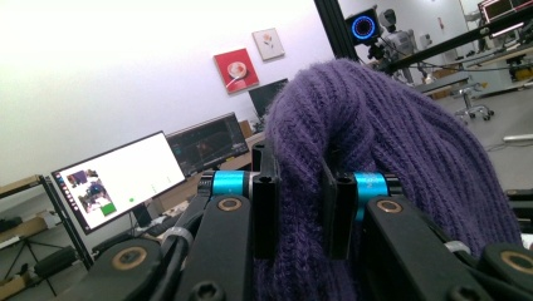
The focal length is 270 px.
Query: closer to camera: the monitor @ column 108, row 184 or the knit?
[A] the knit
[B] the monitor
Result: A
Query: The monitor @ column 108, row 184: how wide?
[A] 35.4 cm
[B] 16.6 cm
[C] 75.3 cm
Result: A
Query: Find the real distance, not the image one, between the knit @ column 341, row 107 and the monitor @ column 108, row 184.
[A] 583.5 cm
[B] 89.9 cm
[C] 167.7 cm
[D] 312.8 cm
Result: C
